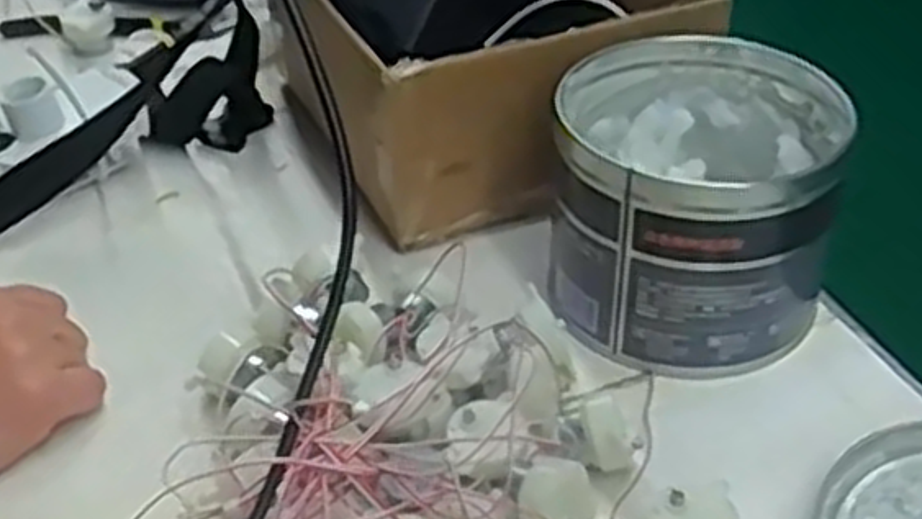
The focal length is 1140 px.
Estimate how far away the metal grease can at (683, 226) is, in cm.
52.7
